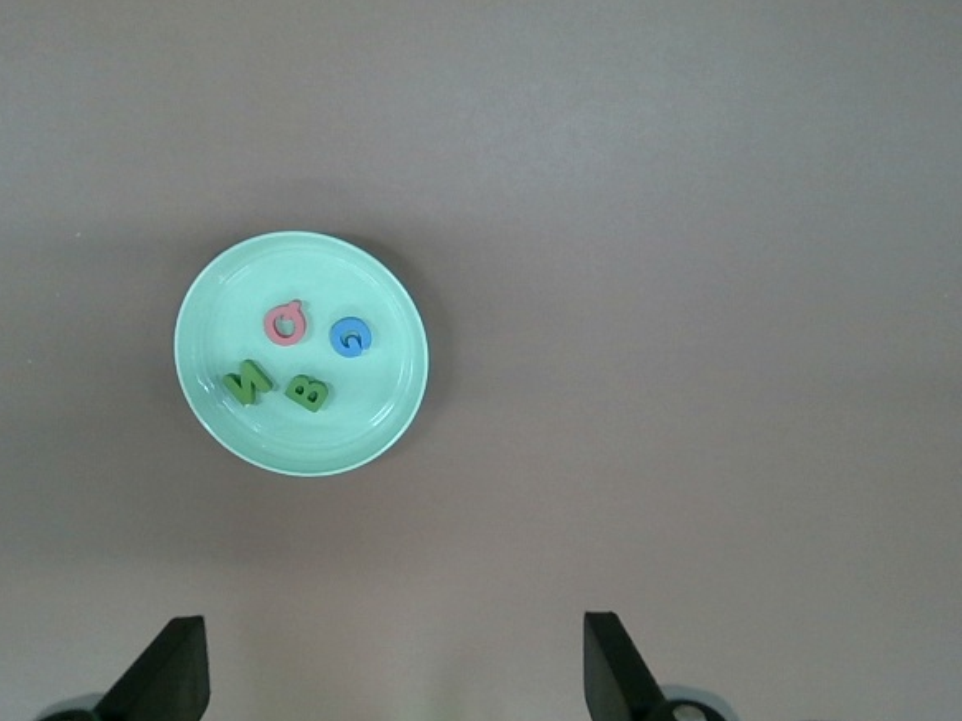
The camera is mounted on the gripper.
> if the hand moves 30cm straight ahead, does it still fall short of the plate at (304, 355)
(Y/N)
Y.
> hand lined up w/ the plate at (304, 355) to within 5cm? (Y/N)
N.
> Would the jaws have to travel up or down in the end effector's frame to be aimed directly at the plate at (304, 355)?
Up.
